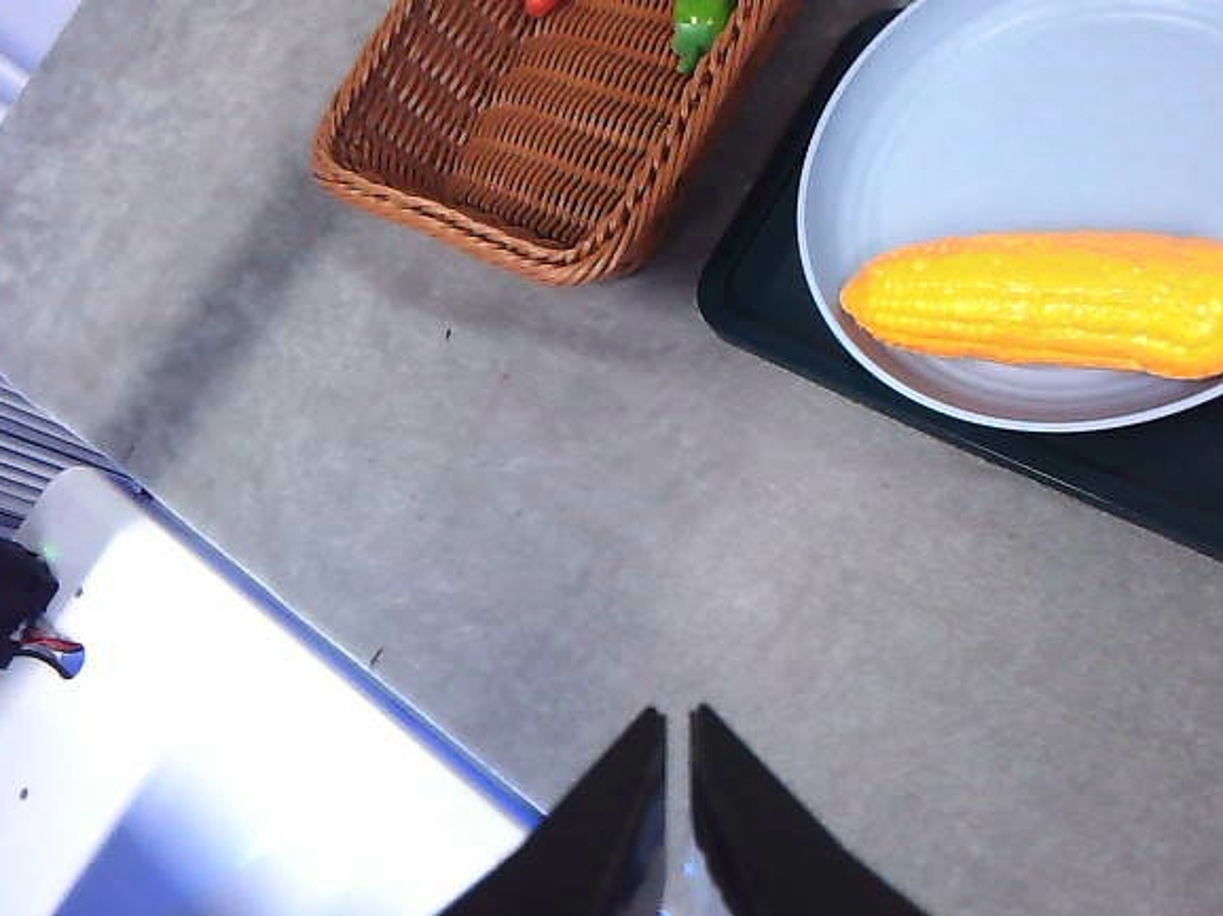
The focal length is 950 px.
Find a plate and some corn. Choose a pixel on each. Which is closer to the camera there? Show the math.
Plate: at (991, 115), depth ≈ 38.0 cm
Corn: at (1118, 301), depth ≈ 29.8 cm
Compare the depths: 29.8 < 38.0
Closer to the camera: corn
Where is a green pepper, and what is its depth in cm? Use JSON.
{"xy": [695, 32], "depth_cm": 40.6}
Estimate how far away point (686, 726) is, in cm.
36.0
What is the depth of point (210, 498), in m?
0.499
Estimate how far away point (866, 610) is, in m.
0.347
